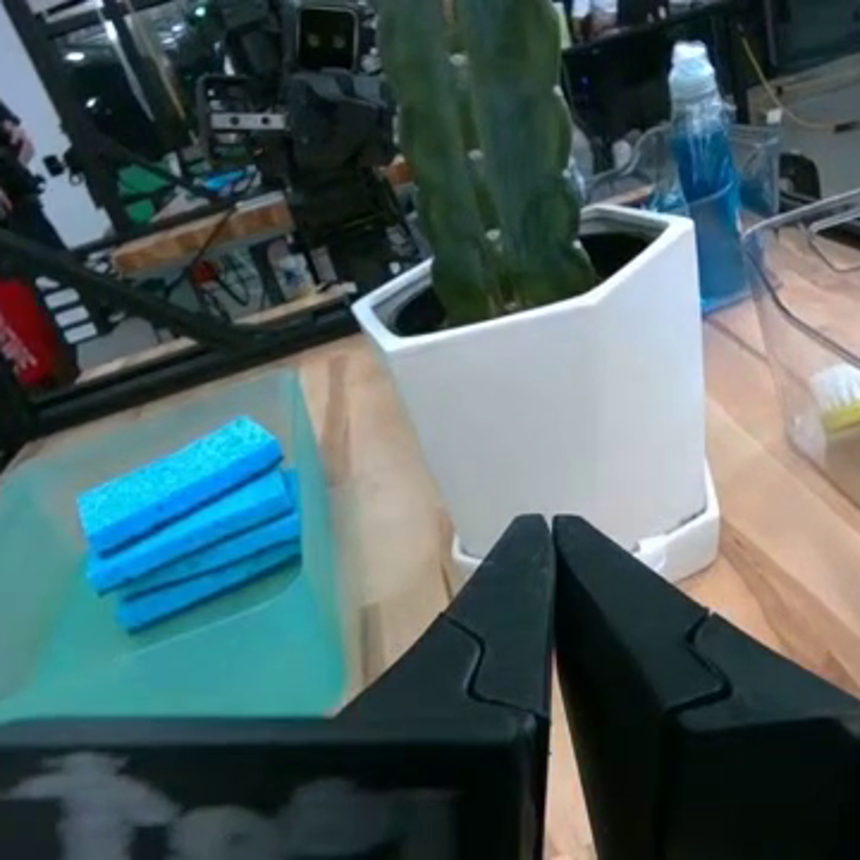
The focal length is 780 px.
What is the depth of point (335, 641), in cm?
32.7
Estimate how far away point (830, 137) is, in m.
4.07
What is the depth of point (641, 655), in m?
0.07
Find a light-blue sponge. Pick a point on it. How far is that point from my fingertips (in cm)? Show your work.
Where the fingertips would meet: at (564, 556), depth ≈ 10.9 cm
Light-blue sponge: at (173, 486), depth ≈ 40.9 cm
Forward = object depth − fingertip depth = 40.9 − 10.9 = 30.0 cm
Right of the fingertips ≈ -17.7 cm
Down from the fingertips ≈ 1.5 cm
Straight-line distance = √(forward² + right² + down²) = √(30.0² + (-17.7)² + 1.5²) = 34.9 cm
